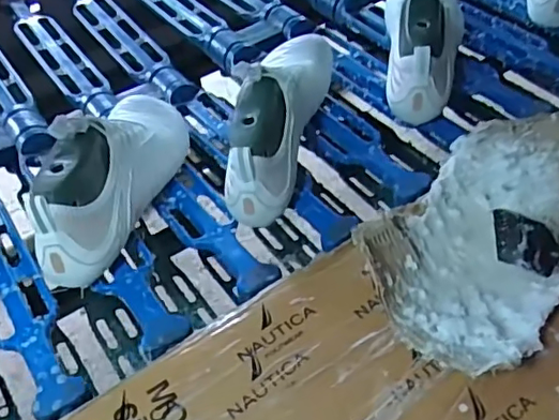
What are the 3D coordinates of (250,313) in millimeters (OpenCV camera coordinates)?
(-23, 82, 473)

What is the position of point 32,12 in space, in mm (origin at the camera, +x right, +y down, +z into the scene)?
(-400, -320, 971)

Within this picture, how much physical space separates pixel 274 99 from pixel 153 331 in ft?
0.812

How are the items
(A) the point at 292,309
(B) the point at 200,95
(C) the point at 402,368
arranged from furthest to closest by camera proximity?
(B) the point at 200,95 → (A) the point at 292,309 → (C) the point at 402,368

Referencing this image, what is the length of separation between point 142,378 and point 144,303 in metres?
0.103

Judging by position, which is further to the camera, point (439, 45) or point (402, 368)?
point (439, 45)

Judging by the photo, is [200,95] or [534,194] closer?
[534,194]

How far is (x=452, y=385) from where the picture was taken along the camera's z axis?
41.5 centimetres

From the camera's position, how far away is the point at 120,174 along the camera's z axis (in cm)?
56.6

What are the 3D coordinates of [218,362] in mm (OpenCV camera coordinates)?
(-44, 112, 441)

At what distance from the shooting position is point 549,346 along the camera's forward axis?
43.3 cm

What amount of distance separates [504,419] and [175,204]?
0.382m

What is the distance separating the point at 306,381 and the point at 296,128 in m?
0.273

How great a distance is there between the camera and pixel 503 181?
0.496 metres

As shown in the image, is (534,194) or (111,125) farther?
(111,125)

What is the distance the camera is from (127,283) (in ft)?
1.791

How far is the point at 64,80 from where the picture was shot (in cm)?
83.5

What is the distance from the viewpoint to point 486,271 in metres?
0.468

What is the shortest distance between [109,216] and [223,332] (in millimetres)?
163

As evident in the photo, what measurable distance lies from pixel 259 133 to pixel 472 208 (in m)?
0.200

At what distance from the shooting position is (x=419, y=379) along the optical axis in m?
0.421

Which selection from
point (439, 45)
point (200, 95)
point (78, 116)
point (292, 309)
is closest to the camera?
point (292, 309)

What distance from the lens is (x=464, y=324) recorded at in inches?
16.36
